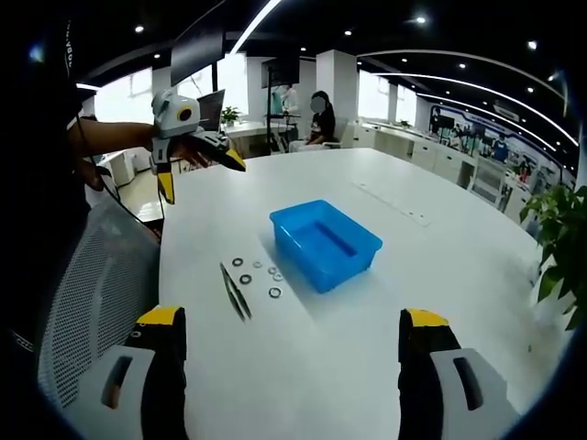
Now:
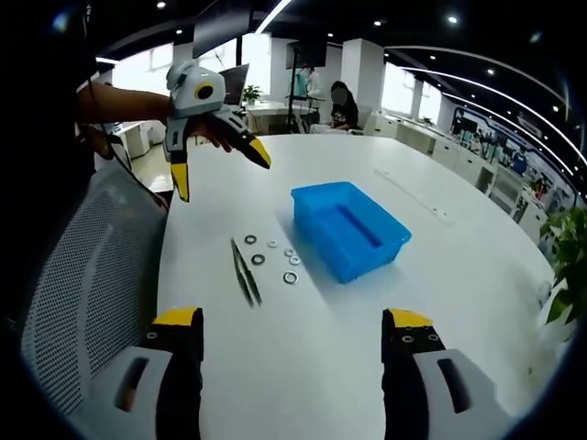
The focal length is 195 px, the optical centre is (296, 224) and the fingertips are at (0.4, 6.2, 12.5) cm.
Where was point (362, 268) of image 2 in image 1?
[339, 278]
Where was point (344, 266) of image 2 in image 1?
[321, 278]
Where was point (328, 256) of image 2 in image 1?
[307, 270]
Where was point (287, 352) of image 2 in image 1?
[277, 358]
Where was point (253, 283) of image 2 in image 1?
[242, 300]
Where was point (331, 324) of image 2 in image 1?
[314, 333]
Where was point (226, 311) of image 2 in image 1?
[220, 326]
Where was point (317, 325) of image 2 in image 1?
[302, 332]
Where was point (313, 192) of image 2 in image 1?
[290, 214]
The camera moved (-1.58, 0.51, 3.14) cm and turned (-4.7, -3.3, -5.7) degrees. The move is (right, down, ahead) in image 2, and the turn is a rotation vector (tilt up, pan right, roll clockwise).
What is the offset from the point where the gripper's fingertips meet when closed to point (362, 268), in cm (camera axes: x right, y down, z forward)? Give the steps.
Same point in image 1: (339, 278)
Lens distortion: too large to triangulate
Depth ~ 22.7 cm
Right of the camera ~ 8.3 cm
Down from the camera ~ 5.5 cm
Offset = (right, down, depth) - fingertips = (8.3, 5.5, 22.7) - (0.4, 6.2, 12.5) = (7.9, -0.7, 10.2) cm
Would closing now pinch that exact spot? no
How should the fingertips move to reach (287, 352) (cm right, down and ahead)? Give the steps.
Same point in image 1: (277, 358)
Lens distortion: too large to triangulate
Depth ~ 16.6 cm
Right of the camera ~ -0.9 cm
Down from the camera ~ 13.0 cm
Offset = (right, down, depth) - fingertips = (-0.9, 13.0, 16.6) - (0.4, 6.2, 12.5) = (-1.3, 6.8, 4.1) cm
Would closing now pinch that exact spot? no
